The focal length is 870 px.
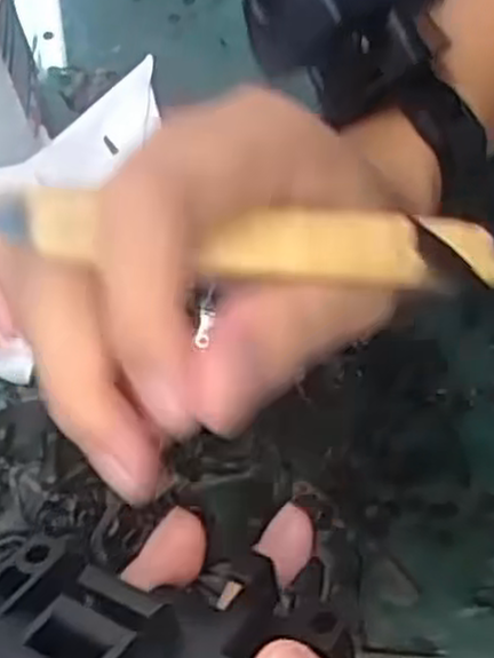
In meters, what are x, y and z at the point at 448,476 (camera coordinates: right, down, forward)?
(0.070, 0.051, 0.310)

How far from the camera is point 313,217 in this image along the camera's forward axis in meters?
0.18

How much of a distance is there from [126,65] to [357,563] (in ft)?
0.72

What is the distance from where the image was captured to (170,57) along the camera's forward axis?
1.194 ft

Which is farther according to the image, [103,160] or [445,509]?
[103,160]

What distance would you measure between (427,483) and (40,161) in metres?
0.19

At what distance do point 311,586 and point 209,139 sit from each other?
7.02 inches

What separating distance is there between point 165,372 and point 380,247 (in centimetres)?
5.7

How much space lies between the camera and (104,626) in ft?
0.50

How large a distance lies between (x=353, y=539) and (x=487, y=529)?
0.05m

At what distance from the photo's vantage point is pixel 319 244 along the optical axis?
0.18m

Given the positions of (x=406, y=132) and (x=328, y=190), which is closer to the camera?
(x=328, y=190)

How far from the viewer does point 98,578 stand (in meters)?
0.16

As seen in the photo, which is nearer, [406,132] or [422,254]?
[422,254]

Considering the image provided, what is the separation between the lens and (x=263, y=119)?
171 millimetres

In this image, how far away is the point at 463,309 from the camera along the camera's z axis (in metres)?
0.33

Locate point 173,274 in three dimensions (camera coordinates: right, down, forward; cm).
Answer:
(-1.3, -1.0, 14.9)

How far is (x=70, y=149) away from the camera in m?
0.34

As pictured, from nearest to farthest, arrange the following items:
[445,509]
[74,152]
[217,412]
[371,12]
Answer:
[217,412] → [371,12] → [445,509] → [74,152]

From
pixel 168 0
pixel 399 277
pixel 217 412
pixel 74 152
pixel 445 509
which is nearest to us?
pixel 217 412

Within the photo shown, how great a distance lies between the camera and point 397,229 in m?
0.18

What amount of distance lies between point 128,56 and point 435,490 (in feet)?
0.71

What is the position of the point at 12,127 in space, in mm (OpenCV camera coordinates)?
(-87, -74, 316)
